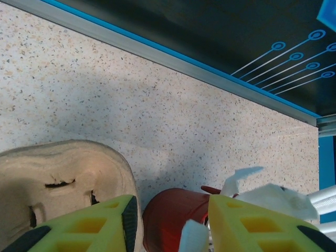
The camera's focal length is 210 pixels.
The estimated distance from the brown pulp cup tray located at x=57, y=173 to the surface at x=156, y=12 is 22.2 cm.
Of the brown pulp cup tray located at x=57, y=173 and the surface at x=17, y=116, the one farther from the camera is the surface at x=17, y=116.
The camera depth at the surface at x=303, y=102 is 41.7 cm.
The distance between the lens and the surface at x=184, y=80 is 31.1 cm.
Comparing the surface at x=156, y=12 and the surface at x=261, y=62, the smaller distance from the camera belongs to the surface at x=156, y=12.
The distance between the lens and the surface at x=89, y=120 is 24.5 cm.
